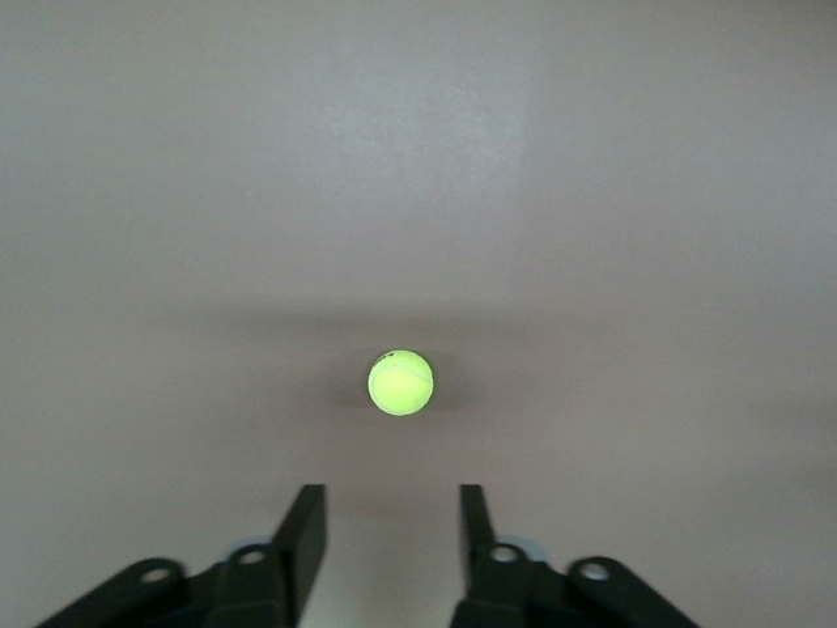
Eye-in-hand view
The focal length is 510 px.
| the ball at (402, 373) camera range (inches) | 19.4 |
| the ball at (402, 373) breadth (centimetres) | 6.5 |
